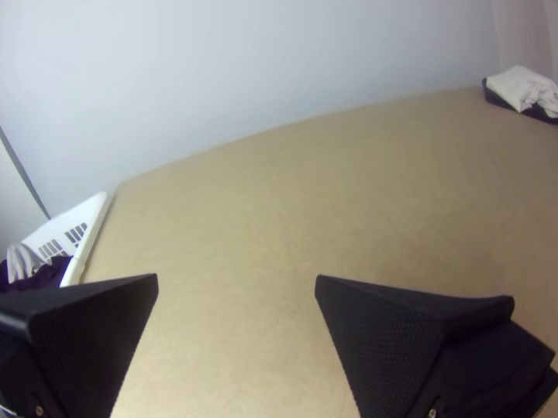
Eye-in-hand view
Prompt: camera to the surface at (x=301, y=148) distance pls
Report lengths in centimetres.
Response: 46.1cm.

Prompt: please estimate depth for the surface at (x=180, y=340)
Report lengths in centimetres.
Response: 20.7cm.

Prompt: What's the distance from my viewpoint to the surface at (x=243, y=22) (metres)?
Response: 0.516m.

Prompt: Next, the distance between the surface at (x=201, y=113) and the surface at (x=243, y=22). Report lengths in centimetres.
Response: 25.5cm.

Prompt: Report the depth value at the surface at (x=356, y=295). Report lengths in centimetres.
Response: 8.3cm.

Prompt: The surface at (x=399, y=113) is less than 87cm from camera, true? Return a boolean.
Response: True

